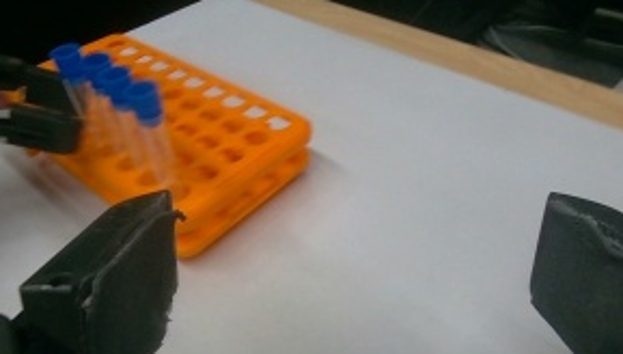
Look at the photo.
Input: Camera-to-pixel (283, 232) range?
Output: 31.1 cm
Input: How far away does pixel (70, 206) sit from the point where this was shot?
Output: 33.7 cm
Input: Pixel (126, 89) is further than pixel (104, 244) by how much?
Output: 15.5 cm
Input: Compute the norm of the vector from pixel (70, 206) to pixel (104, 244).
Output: 30.2 cm
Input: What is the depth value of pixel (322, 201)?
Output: 33.2 cm
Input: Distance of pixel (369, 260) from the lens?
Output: 29.1 cm
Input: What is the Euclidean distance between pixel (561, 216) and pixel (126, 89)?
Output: 20.1 cm
